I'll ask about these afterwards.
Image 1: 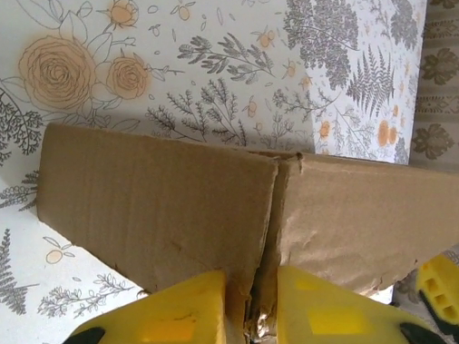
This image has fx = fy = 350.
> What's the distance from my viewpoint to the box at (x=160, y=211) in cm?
~11.7 cm
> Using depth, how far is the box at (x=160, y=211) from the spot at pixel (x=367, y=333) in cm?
~7.3 cm
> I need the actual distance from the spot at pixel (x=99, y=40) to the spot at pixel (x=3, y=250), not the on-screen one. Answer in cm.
~12.7 cm
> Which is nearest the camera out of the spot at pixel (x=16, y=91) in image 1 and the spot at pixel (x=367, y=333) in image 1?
The spot at pixel (x=367, y=333) in image 1
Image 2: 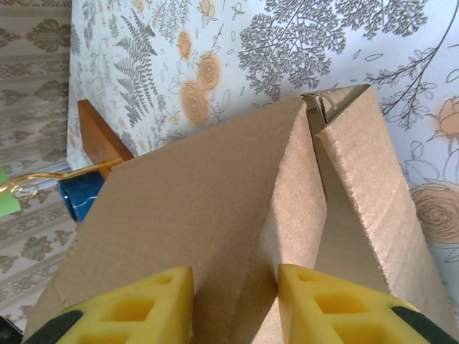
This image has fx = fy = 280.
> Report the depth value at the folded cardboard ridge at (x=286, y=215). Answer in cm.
~10.9 cm
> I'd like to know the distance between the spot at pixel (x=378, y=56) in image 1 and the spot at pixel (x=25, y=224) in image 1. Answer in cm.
~47.0 cm
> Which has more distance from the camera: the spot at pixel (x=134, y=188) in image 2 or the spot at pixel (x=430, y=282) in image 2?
The spot at pixel (x=134, y=188) in image 2
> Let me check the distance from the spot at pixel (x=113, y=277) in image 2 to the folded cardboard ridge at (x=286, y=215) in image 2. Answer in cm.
~11.1 cm
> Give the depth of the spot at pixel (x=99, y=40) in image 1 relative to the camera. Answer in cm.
~20.8 cm
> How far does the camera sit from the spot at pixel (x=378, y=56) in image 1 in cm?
~48.2 cm
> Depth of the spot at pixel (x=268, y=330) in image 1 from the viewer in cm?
~9.1 cm
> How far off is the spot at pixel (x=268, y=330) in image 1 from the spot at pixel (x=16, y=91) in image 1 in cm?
~17.1 cm
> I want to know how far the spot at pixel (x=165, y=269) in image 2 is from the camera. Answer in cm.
~12.6 cm
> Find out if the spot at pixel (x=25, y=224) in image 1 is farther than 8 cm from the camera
Yes
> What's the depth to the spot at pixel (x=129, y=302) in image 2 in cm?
~7.1 cm
